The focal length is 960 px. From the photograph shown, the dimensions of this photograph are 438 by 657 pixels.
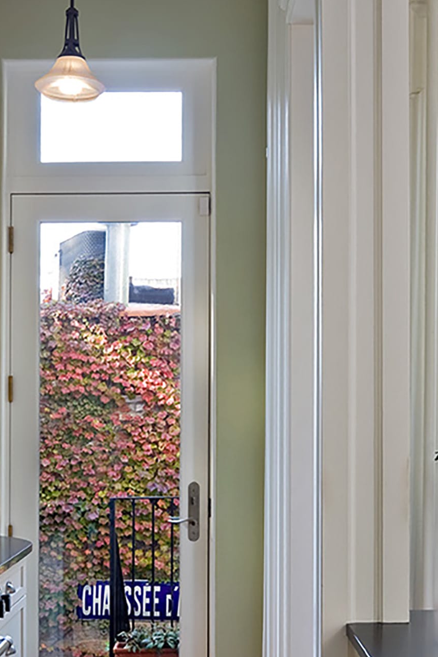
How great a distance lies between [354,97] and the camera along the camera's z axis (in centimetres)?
221

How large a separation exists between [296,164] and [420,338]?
763 millimetres

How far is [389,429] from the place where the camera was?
2.12m

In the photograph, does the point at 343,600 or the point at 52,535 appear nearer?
the point at 343,600

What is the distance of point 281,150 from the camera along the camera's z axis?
3466mm

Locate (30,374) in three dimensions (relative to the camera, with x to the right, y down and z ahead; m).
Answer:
(-0.76, 0.19, 3.86)

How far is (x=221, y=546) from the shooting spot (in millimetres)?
3717

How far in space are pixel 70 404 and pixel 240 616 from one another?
109 centimetres

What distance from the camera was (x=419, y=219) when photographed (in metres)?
3.53

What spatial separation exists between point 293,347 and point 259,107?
1141mm

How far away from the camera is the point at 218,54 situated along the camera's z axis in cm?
397

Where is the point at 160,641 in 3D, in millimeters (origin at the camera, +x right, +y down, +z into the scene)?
(-237, 1257, 3735)

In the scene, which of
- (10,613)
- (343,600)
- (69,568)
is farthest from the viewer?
(69,568)

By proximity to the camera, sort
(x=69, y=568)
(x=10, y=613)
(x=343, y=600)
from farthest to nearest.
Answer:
(x=69, y=568), (x=10, y=613), (x=343, y=600)

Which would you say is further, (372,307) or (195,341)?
(195,341)

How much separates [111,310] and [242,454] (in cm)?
79

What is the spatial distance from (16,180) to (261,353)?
1213mm

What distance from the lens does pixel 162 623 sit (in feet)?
12.3

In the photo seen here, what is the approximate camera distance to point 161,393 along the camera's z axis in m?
3.86

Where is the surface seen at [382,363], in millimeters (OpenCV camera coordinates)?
(362, 81, 2133)

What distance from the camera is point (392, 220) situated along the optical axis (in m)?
2.17

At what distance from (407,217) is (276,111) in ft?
5.04

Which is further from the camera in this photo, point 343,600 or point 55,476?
point 55,476
